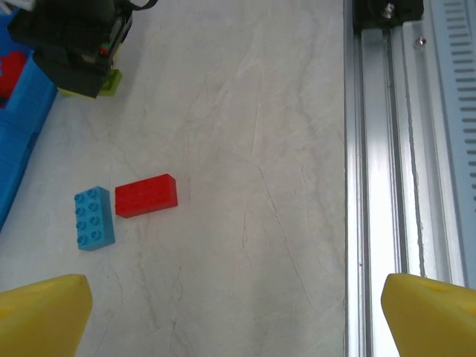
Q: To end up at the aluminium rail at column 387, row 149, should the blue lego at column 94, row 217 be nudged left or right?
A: right
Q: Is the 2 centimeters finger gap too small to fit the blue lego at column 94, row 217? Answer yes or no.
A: yes
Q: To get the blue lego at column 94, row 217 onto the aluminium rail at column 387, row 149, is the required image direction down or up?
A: up
